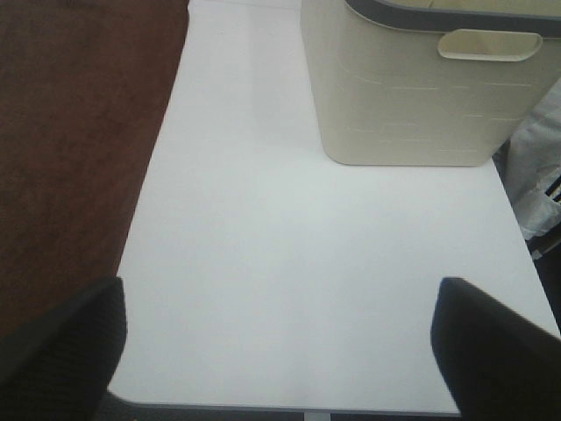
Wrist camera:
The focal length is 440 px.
Relative to the camera, the spot at pixel (x=296, y=121) sits at a depth of fifty-five centimetres.
Of the spot at pixel (x=287, y=351) and the spot at pixel (x=294, y=26), the more remote from the camera is the spot at pixel (x=294, y=26).
As for the spot at pixel (x=310, y=165) and the cream bin seen at (x=412, y=97), the farther away is the spot at pixel (x=310, y=165).
